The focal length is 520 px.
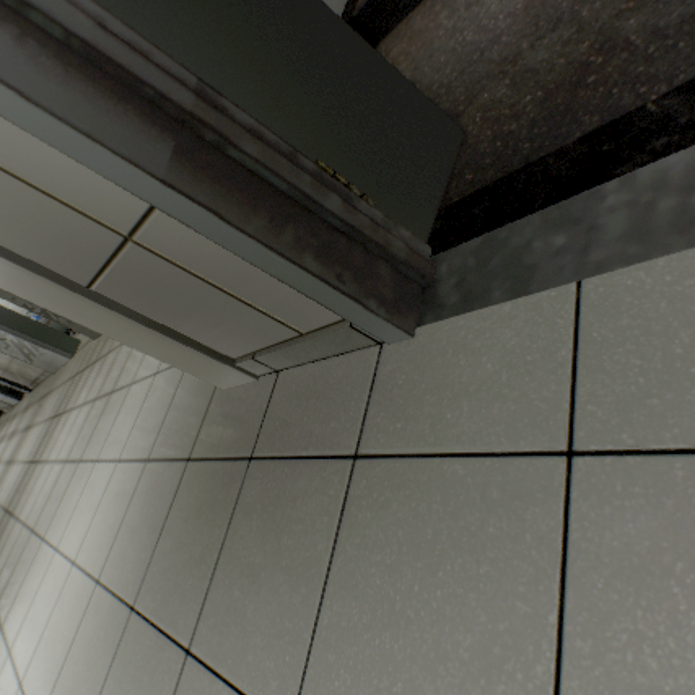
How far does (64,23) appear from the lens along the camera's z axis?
2.58 feet

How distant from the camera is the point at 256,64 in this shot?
3.43ft

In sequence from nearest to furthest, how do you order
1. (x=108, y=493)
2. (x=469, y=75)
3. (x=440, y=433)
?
(x=440, y=433), (x=469, y=75), (x=108, y=493)

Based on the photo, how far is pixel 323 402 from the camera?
1.38 m

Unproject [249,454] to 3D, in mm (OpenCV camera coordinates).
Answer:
(-298, 317, 1574)

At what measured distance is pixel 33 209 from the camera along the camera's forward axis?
1.12 meters

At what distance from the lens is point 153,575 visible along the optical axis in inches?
68.3

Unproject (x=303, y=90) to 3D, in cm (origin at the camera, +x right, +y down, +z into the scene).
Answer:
(-10, -57, 111)

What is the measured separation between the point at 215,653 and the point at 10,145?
3.92 feet

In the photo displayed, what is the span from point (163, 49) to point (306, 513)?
1.02 metres

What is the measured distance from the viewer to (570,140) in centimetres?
106

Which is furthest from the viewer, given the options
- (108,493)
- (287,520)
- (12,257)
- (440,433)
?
(108,493)

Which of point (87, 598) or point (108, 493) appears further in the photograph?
point (108, 493)

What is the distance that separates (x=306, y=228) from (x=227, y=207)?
0.18 metres

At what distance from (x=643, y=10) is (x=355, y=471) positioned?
1.13 m

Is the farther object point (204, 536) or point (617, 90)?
point (204, 536)

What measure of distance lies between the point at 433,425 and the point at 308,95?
0.76 m

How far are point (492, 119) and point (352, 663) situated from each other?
125 cm

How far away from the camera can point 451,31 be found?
1.78 m

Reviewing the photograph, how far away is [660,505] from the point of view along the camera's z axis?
2.19 feet

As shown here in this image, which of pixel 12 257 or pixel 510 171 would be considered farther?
pixel 12 257

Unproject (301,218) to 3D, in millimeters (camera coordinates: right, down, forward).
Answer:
(-97, -268, 1054)

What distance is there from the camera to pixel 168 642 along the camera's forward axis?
57.7 inches
